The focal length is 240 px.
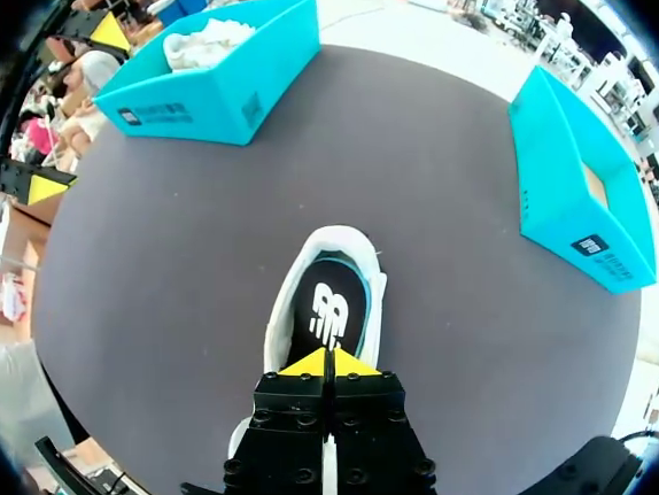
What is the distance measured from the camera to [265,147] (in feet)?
1.020

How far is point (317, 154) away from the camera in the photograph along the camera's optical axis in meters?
0.303

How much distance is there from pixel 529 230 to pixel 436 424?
10.96 inches

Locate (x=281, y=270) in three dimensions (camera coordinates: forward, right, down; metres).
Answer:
(0.263, -0.053, 0.025)

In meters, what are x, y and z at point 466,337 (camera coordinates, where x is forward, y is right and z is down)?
(0.234, 0.160, 0.102)

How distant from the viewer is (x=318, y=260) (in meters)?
0.174

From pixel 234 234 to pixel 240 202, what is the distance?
0.043 meters

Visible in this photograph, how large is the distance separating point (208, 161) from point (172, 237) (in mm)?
122

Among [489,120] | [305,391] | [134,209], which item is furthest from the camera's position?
[489,120]

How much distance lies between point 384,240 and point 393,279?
4.5 centimetres

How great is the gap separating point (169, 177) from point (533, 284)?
1.843 feet

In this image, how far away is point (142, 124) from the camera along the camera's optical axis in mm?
298

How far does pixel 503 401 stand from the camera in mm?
205

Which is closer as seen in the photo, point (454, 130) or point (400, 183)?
point (400, 183)

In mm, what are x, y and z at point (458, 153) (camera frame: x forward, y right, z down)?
(301, 189, -141)

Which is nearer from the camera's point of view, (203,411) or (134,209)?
(203,411)

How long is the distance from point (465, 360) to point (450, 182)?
227 mm

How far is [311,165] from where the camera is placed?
29.9cm

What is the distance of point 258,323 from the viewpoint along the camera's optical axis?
248 millimetres

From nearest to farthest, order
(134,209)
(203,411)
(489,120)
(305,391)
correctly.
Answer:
(305,391), (203,411), (134,209), (489,120)

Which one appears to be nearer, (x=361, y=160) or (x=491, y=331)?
(x=491, y=331)

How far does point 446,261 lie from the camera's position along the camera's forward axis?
0.852 feet

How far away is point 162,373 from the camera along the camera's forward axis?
0.231 m
